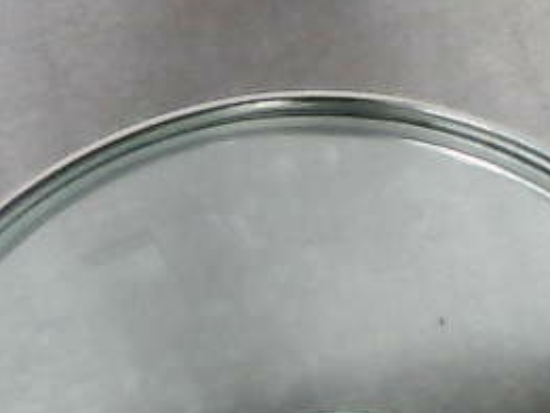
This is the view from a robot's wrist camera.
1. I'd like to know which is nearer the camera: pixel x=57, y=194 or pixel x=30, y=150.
Pixel x=57, y=194
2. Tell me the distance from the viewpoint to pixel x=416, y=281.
14.6 in
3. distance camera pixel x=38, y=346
14.5 in
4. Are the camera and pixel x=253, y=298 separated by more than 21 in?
No
